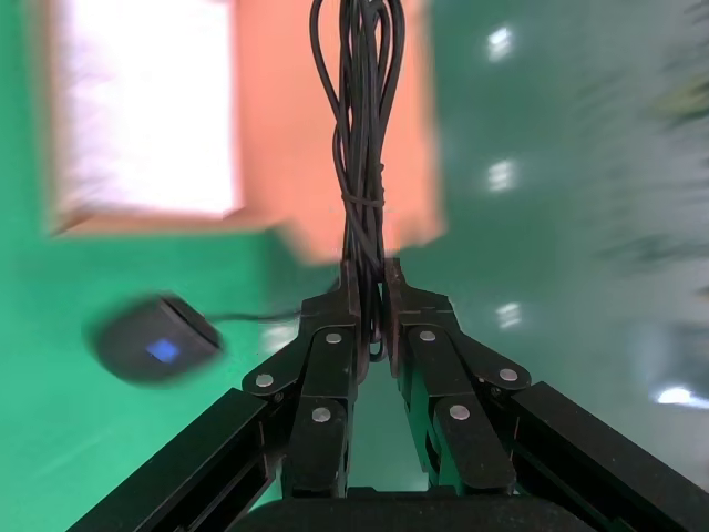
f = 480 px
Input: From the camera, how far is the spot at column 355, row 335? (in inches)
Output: 4.8 inches
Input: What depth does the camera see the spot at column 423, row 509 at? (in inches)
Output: 2.6 inches
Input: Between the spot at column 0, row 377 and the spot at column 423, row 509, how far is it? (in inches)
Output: 14.4 inches
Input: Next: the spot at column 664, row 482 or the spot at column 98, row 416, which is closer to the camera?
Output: the spot at column 664, row 482
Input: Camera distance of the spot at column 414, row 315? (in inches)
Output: 5.0 inches
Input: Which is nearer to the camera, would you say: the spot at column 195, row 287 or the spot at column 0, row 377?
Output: the spot at column 0, row 377
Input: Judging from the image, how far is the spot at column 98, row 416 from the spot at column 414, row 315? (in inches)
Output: 13.4 inches
